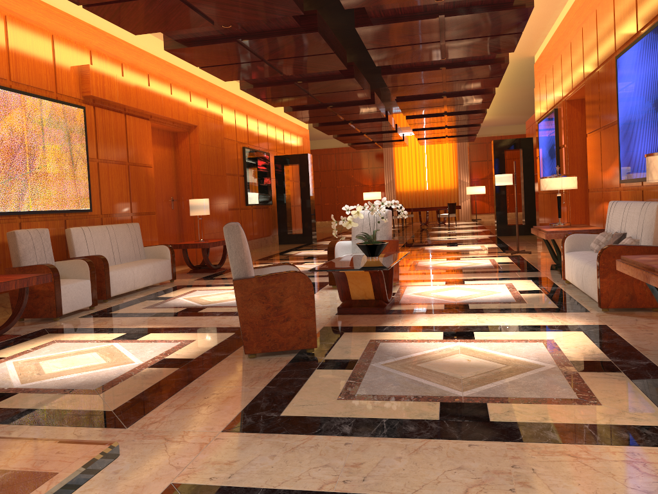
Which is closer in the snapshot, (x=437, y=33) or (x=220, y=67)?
(x=437, y=33)

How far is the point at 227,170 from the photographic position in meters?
13.0

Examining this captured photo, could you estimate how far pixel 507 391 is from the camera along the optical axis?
3097mm

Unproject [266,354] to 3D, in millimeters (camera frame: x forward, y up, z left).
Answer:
(4150, -946, 457)

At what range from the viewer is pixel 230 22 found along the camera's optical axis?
266 inches

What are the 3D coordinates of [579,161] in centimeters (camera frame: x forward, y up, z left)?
(979, 108, -432)

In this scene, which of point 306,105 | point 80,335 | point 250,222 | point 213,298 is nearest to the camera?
point 80,335

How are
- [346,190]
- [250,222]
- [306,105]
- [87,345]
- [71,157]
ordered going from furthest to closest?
[346,190] → [250,222] → [306,105] → [71,157] → [87,345]

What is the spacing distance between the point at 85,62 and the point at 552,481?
313 inches

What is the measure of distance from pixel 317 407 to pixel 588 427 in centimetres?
131

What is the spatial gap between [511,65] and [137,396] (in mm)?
12737

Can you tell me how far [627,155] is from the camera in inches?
247

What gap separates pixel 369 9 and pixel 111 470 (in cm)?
591

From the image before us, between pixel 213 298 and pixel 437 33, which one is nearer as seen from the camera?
pixel 213 298

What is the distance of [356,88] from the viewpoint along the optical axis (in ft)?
36.3

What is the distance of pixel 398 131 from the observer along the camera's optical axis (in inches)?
742

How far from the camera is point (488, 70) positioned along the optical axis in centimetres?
1008

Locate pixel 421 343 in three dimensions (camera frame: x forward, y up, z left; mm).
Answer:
(4233, -884, -690)

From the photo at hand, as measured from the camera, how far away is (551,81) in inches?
425

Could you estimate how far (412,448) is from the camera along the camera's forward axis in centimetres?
245

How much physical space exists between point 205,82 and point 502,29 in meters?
6.65

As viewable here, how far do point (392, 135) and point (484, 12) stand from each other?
1245cm

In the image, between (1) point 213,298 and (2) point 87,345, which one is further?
(1) point 213,298
